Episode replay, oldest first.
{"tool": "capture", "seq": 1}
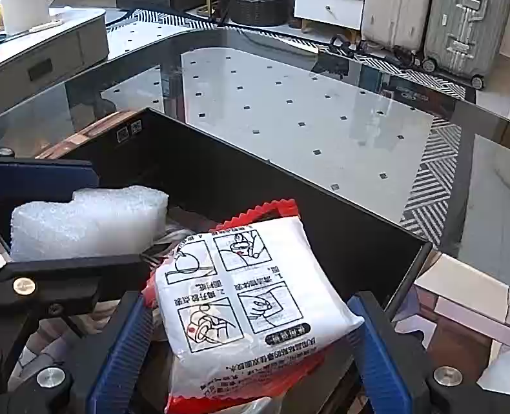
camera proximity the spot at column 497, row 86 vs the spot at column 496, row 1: The spot at column 496, row 1.
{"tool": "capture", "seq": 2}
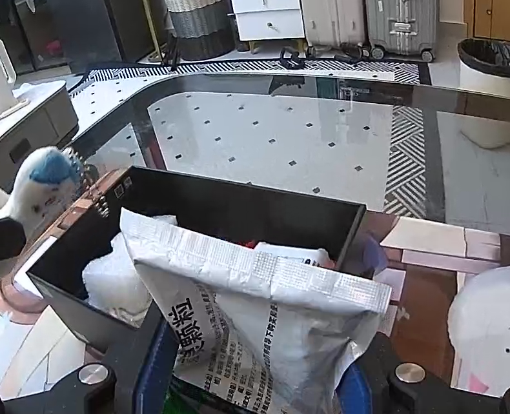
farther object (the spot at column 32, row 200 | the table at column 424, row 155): The table at column 424, row 155.
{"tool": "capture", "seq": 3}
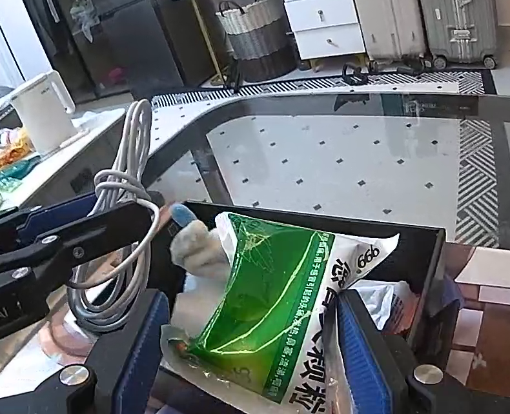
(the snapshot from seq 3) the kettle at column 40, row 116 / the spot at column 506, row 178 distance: 116.0 centimeters.
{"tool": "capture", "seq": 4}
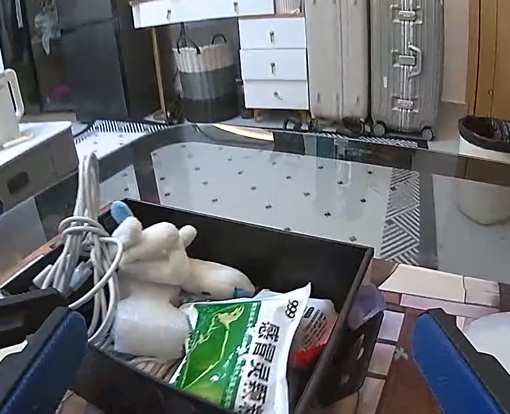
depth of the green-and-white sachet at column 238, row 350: 17.3 centimeters.
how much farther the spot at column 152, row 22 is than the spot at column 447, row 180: 151.8 centimeters.
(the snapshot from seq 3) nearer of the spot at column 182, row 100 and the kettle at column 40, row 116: The kettle at column 40, row 116.
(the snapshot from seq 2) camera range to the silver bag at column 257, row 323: 9.1 centimeters.
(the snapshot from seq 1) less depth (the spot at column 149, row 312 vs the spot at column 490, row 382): The spot at column 149, row 312.
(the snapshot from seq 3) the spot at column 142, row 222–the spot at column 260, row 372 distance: 10.1 centimeters.
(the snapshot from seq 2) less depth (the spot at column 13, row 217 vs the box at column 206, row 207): The spot at column 13, row 217.
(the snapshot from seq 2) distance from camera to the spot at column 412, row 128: 47.0 centimeters.
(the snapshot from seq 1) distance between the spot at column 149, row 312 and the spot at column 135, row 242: 6.4 centimeters.
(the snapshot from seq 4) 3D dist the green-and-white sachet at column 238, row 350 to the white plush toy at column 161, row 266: 7.1 centimeters.
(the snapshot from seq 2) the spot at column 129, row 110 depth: 60.8 centimeters.
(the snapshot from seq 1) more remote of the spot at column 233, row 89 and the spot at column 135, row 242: The spot at column 233, row 89.
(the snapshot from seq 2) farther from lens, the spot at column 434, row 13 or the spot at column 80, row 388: The spot at column 434, row 13.
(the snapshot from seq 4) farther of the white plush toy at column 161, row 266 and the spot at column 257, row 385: The white plush toy at column 161, row 266.
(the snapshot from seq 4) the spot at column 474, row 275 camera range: 32.4 centimeters.
